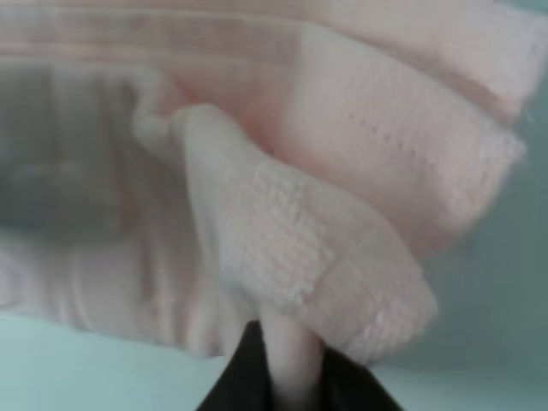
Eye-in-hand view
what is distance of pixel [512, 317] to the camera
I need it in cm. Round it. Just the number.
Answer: 18
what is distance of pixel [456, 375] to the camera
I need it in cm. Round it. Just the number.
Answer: 19
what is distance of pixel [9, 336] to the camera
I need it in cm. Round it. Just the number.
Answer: 26
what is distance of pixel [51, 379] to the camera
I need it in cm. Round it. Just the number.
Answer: 26
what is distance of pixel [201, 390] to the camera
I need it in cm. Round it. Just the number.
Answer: 9
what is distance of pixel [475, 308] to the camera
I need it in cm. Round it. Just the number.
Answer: 18
